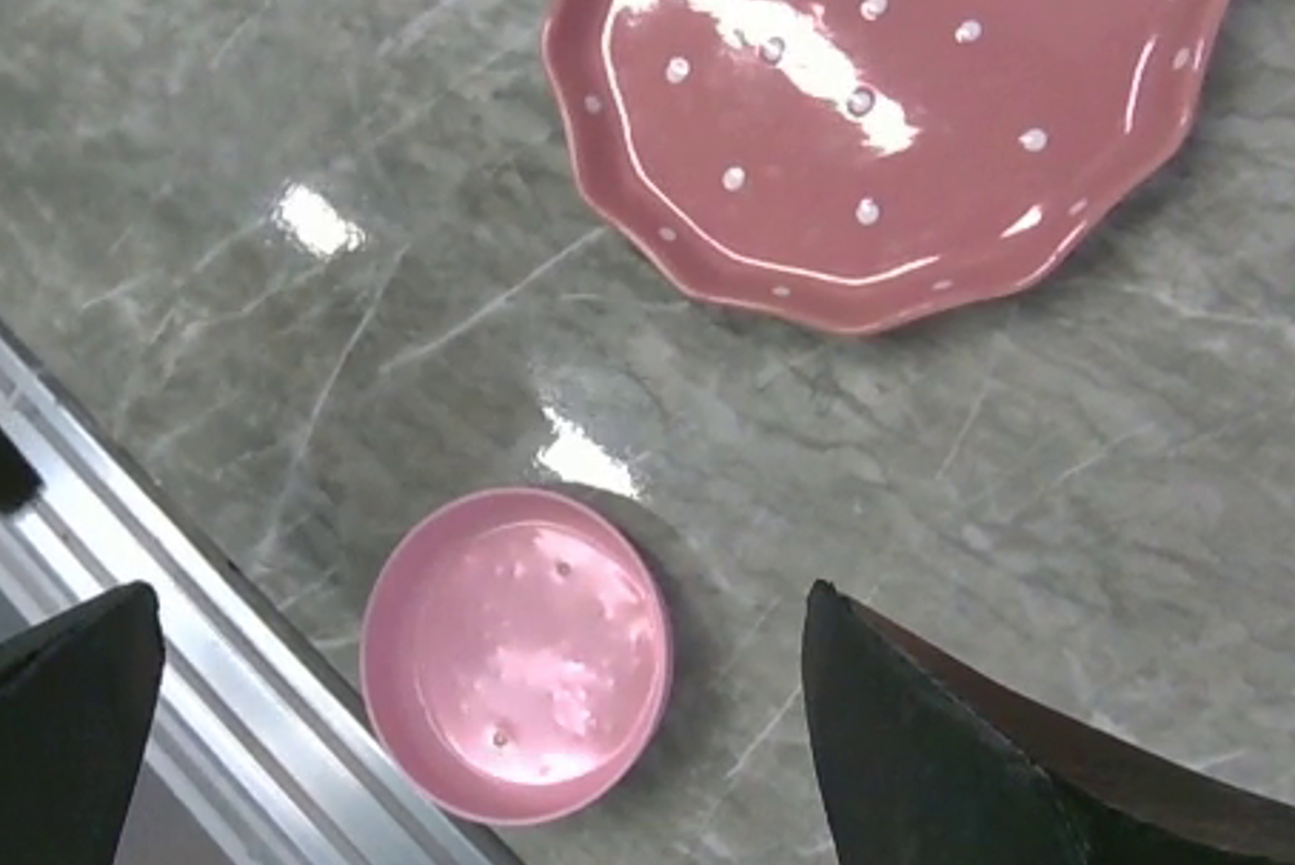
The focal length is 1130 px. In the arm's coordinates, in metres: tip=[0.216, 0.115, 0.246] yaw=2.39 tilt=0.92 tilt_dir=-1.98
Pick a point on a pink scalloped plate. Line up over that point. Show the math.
Pink scalloped plate: pixel (877, 38)
Spot straight below the gripper: (802, 508)
Error right in the image ~ 0.024 m
Error up in the image ~ 0.146 m
Image right, in the arm's axes = (cos(yaw), sin(yaw)) = (cos(2.39), sin(2.39)) = (-0.731, 0.683)
Image up, in the arm's axes = (-sin(yaw), cos(yaw)) = (-0.683, -0.731)
Move = error right * image right + error up * image up = 0.024 * (-0.731, 0.683) + 0.146 * (-0.683, -0.731) = (-0.117, -0.090) m
Goal = tip + move = (0.216, 0.115) + (-0.117, -0.090) = (0.099, 0.025) m
Length of the move = sqrt((-0.117)**2 + (-0.090)**2) = 0.148 m
Lined up before the move (within 0.02 m)? 0.148 >= 0.02, so no
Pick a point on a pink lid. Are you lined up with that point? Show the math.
Pink lid: pixel (514, 635)
Spot straight below the gripper: (802, 508)
Error right in the image ~ -0.099 m
Error up in the image ~ -0.047 m
Image right, in the arm's axes = (cos(yaw), sin(yaw)) = (cos(2.39), sin(2.39)) = (-0.731, 0.683)
Image up, in the arm's axes = (-sin(yaw), cos(yaw)) = (-0.683, -0.731)
Move = error right * image right + error up * image up = -0.099 * (-0.731, 0.683) + (-0.047) * (-0.683, -0.731) = (0.104, -0.033) m
Goal = tip + move = (0.216, 0.115) + (0.104, -0.033) = (0.320, 0.082) m
Length of the move = sqrt(0.104**2 + (-0.033)**2) = 0.109 m
Lined up (within 0.02 m)? 0.109 >= 0.02, so no
